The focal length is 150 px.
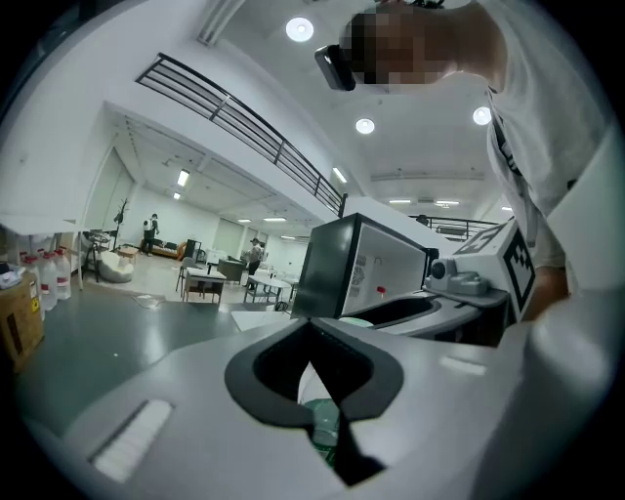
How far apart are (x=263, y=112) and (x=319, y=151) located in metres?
2.145

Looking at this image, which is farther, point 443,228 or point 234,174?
point 443,228

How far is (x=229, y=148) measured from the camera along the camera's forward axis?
2.009 metres

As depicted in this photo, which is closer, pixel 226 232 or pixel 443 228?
pixel 443 228

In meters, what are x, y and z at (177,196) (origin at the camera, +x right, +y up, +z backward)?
(-4.876, 1.792, -4.169)

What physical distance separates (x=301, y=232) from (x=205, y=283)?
3694 millimetres

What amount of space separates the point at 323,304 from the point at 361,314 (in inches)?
11.75

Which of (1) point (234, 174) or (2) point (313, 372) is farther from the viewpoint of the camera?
(1) point (234, 174)

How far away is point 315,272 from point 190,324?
1.925 metres

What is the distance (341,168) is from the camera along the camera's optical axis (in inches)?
198.08

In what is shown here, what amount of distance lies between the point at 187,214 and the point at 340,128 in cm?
620.3

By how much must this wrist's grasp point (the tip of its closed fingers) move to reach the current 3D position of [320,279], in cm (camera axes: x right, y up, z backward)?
(2.9, -6.4, -38.2)

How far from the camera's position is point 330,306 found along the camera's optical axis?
391 mm

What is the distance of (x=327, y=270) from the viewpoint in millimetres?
466

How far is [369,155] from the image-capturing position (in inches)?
177.79

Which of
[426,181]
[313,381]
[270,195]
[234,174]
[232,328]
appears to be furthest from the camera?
[426,181]

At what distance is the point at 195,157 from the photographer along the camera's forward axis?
7.482ft

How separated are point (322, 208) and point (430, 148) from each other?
399.5cm

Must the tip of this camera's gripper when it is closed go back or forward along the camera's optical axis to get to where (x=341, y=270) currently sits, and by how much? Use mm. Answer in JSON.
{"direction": "forward", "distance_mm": 283}

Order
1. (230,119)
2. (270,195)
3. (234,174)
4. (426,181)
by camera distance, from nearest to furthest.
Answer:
(230,119) → (234,174) → (270,195) → (426,181)

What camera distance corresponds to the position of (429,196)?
4.954 meters

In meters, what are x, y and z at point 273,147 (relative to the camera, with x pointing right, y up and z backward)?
(-0.780, 2.120, -2.805)

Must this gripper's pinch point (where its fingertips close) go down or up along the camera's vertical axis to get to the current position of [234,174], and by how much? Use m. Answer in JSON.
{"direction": "up", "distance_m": 1.562}

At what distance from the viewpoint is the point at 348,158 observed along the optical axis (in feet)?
15.426

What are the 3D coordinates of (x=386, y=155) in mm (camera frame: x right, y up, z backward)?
(2638, 3107, -4289)

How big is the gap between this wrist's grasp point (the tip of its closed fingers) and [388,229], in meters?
0.408

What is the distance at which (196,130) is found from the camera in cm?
153.7
